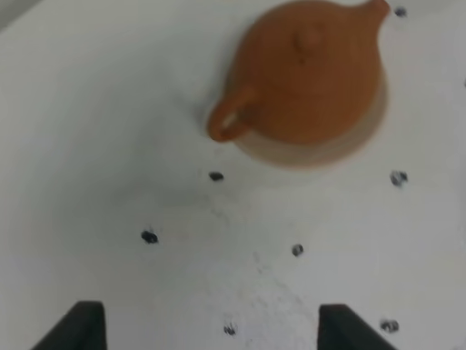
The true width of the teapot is 9.2 centimetres.
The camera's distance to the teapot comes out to 31.8 centimetres.
